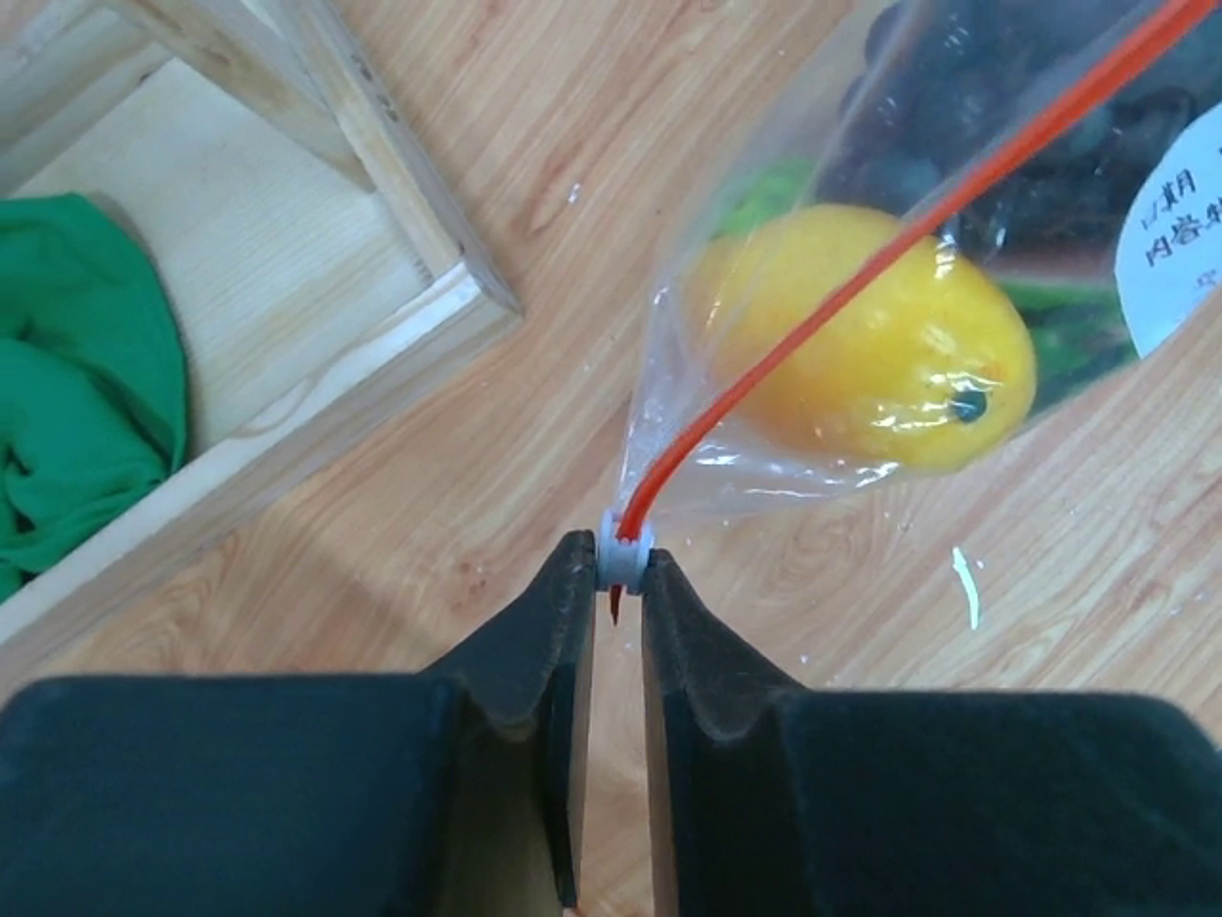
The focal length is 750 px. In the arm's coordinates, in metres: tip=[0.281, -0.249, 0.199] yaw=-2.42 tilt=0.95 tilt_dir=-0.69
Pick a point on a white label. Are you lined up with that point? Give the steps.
White label: pixel (1169, 256)
Going straight down, the gripper lands at: (618, 558)
Gap right in the image ≈ 0.103 m
Gap up in the image ≈ 0.060 m
Image right, in the arm's axes = (cos(yaw), sin(yaw)) = (cos(-2.42), sin(-2.42)) = (-0.751, -0.661)
Image up, in the arm's axes = (-sin(yaw), cos(yaw)) = (0.661, -0.751)
Move = gap right · image right + gap up · image up = 0.103 · (-0.751, -0.661) + 0.060 · (0.661, -0.751) = (-0.038, -0.113) m
New position = tip + move = (0.281, -0.249) + (-0.038, -0.113) = (0.243, -0.362) m
Length of the move = √((-0.038)² + (-0.113)²) = 0.119 m
Lined up (within 0.02 m)? 0.119 ≥ 0.02, so no
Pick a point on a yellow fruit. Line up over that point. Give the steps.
Yellow fruit: pixel (919, 377)
Going straight down, the gripper lands at: (618, 558)
Gap right in the image ≈ 0.058 m
Gap up in the image ≈ 0.037 m
Image right, in the arm's axes = (cos(yaw), sin(yaw)) = (cos(-2.42), sin(-2.42)) = (-0.751, -0.661)
Image up, in the arm's axes = (-sin(yaw), cos(yaw)) = (0.661, -0.751)
Move = gap right · image right + gap up · image up = 0.058 · (-0.751, -0.661) + 0.037 · (0.661, -0.751) = (-0.019, -0.066) m
New position = tip + move = (0.281, -0.249) + (-0.019, -0.066) = (0.262, -0.315) m
Length of the move = √((-0.019)² + (-0.066)²) = 0.069 m
Lined up before the move (within 0.02 m)? 0.069 ≥ 0.02, so no
